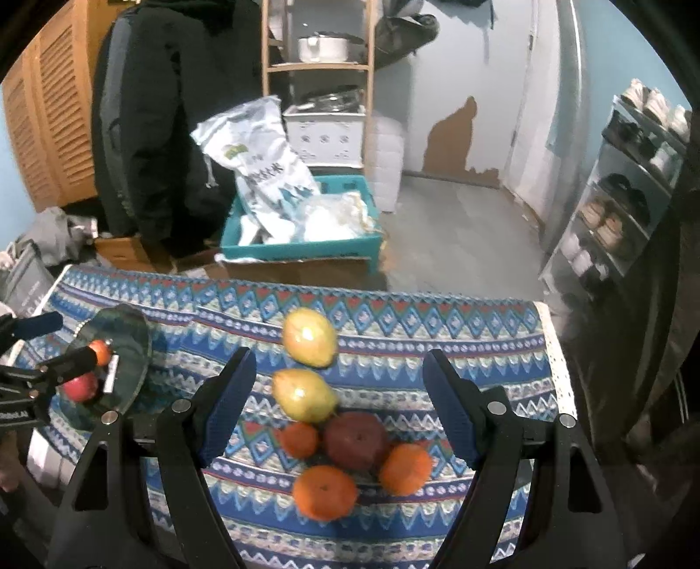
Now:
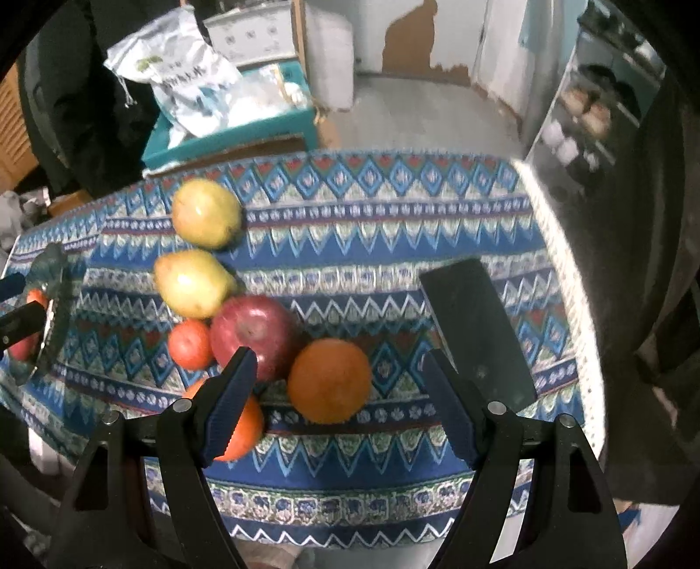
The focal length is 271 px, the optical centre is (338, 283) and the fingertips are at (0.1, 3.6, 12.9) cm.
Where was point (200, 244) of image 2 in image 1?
[306, 363]
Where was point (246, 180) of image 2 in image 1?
[338, 310]
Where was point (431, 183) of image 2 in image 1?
[475, 327]
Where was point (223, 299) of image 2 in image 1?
[331, 411]
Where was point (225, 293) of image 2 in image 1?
[334, 407]
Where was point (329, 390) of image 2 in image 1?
[410, 475]
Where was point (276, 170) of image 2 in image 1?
[363, 306]
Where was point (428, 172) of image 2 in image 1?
[474, 319]
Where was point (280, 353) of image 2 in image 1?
[378, 453]
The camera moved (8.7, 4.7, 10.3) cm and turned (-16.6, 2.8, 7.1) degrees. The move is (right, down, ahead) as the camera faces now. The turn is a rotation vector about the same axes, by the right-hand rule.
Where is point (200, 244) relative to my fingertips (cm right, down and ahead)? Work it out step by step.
Match in image 1: (306, 363)
Lens distortion: too large to triangulate
Estimated depth: about 24.2 cm
Right of the camera: about -13.7 cm
Down from the camera: about -3.8 cm
From the fingertips = (right, down, depth) - fingertips = (-13.7, -3.8, 24.2) - (0.1, 3.6, 12.9) = (-13.8, -7.4, 11.3) cm
Between the fingers? no
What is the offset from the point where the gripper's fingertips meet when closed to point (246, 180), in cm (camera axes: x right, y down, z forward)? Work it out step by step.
Match in image 1: (338, 310)
Lens distortion: too large to triangulate
Estimated depth: about 29.4 cm
Right of the camera: about -11.0 cm
Down from the camera: about -12.2 cm
From the fingertips = (right, down, depth) - fingertips = (-11.0, -12.2, 29.4) - (0.1, 3.6, 12.9) = (-11.1, -15.8, 16.5) cm
Between the fingers? no
